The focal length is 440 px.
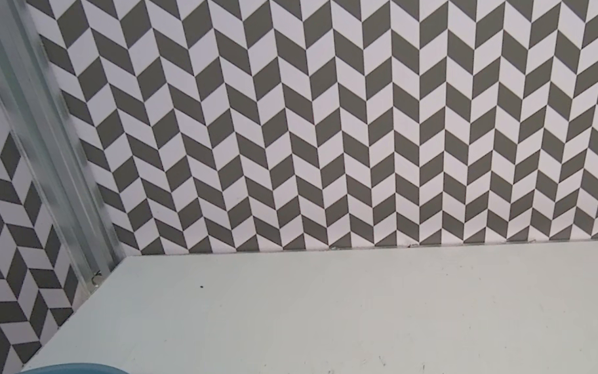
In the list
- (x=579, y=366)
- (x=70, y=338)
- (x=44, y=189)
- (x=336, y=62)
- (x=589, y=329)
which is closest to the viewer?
(x=579, y=366)

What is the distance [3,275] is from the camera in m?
0.428

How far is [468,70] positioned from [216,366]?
1.056 feet

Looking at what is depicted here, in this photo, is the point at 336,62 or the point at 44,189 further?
the point at 44,189

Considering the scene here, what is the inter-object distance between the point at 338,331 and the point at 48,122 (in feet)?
0.985

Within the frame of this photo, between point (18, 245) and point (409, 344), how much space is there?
13.59 inches

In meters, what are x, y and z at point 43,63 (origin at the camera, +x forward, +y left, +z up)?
(0.458, 0.201, 0.087)

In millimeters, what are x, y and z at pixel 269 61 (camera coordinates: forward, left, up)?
(441, 19, 101)

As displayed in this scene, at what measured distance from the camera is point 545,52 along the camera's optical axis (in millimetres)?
388

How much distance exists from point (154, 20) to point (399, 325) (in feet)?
1.052

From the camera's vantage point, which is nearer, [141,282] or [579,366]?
[579,366]

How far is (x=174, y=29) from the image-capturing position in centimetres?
44.9

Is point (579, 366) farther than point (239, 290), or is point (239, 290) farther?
point (239, 290)

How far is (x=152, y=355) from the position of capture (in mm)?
355

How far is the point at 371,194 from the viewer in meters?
0.462

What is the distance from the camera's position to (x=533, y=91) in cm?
40.0

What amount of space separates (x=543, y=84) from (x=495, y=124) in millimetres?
54

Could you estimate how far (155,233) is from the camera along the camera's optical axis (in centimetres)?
51.8

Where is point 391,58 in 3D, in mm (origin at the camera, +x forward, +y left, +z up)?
(418, -88, 107)

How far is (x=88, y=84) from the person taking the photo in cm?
47.3

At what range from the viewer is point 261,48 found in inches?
17.24

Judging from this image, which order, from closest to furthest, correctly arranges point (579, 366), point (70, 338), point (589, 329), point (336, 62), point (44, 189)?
point (579, 366)
point (589, 329)
point (70, 338)
point (336, 62)
point (44, 189)

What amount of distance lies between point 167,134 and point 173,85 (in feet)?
0.145
